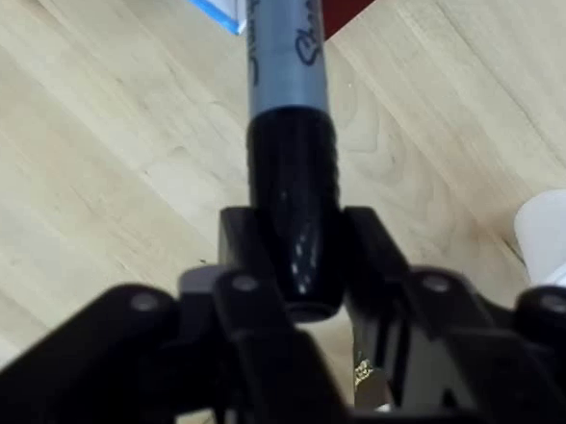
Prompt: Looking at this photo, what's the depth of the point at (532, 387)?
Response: About 10.0 centimetres

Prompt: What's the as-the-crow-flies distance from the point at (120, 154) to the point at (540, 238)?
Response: About 29.4 centimetres

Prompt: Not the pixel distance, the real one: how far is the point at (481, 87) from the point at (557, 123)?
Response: About 6.1 centimetres

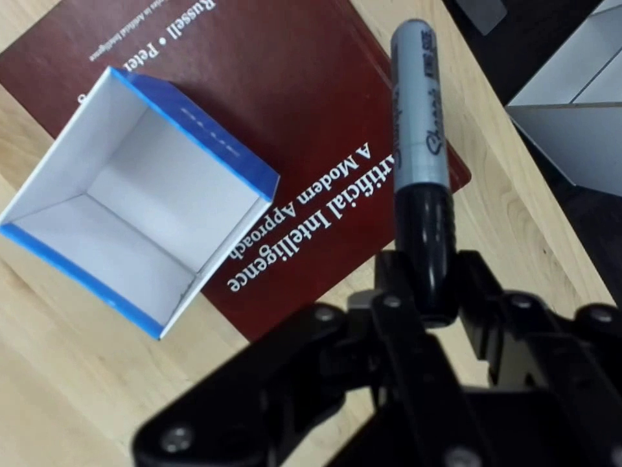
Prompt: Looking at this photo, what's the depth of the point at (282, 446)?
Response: About 9.8 centimetres

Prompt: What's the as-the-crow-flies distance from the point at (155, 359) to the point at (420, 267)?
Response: About 28.5 centimetres

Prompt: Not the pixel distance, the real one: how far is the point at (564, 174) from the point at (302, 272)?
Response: About 114.1 centimetres

